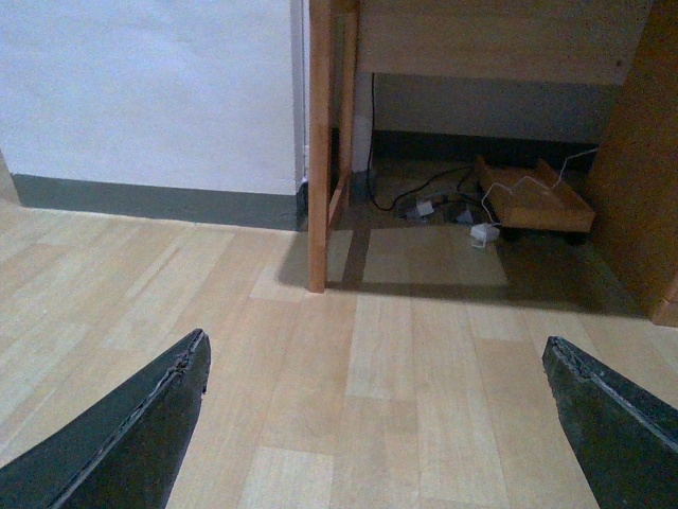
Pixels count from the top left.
the point at (485,195) observed depth ... 140.6 cm.
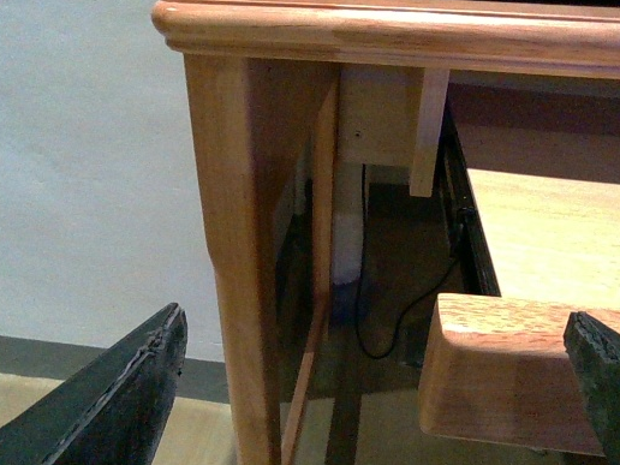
the point at (535,160) observed depth ... 27.3 cm.
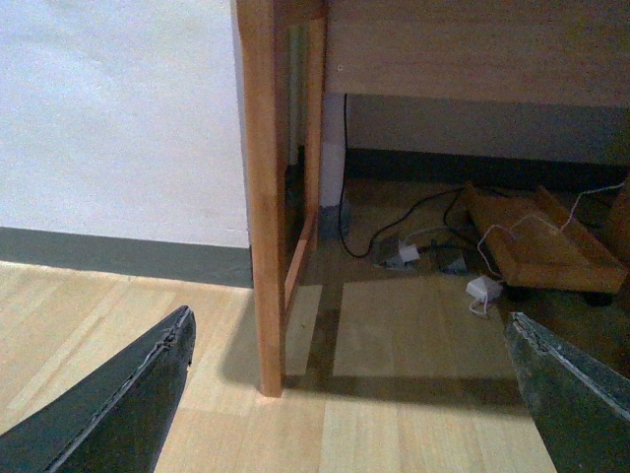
the point at (149,99) observed depth ... 69.3 cm.
